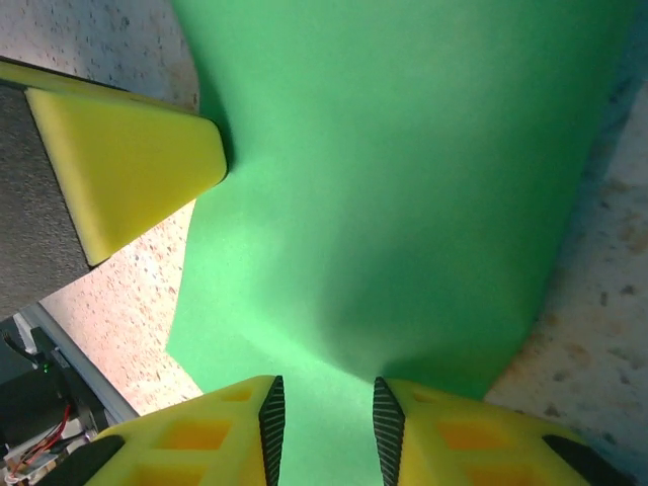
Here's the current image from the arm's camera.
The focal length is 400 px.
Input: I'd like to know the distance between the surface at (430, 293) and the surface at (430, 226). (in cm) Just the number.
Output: 1.3
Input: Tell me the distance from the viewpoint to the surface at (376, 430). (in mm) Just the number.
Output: 94
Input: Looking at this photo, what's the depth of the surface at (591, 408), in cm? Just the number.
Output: 6.1
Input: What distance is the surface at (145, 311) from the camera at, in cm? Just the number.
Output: 19.2
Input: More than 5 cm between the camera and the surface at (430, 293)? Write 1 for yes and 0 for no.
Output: 1
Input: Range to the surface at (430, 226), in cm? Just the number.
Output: 7.0
